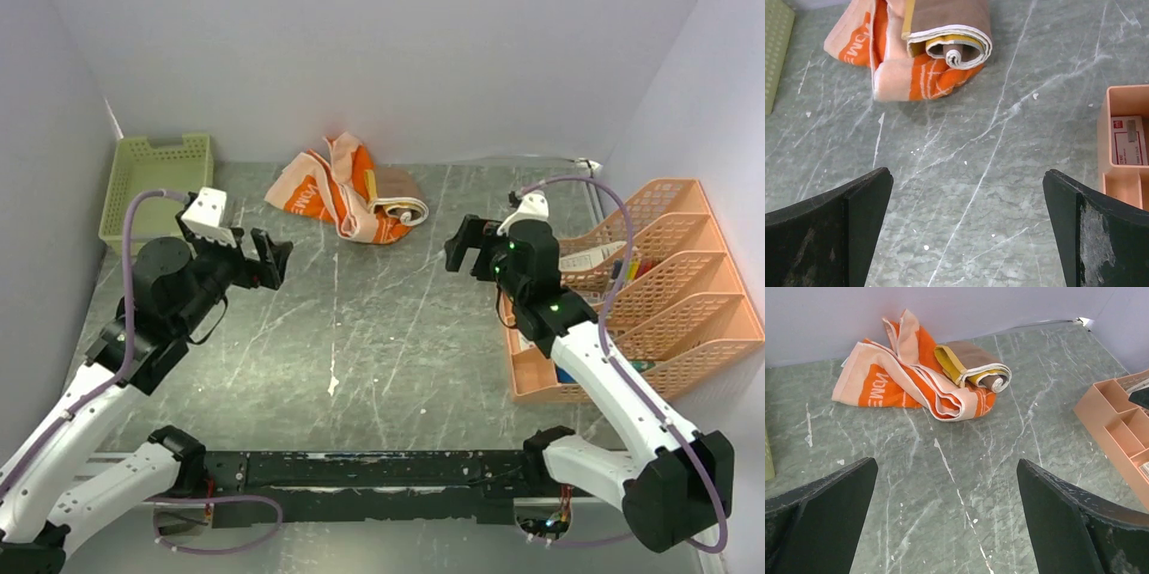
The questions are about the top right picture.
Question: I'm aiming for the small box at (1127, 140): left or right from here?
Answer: Right.

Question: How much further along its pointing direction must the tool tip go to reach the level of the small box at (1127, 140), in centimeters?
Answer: 12.2 cm.

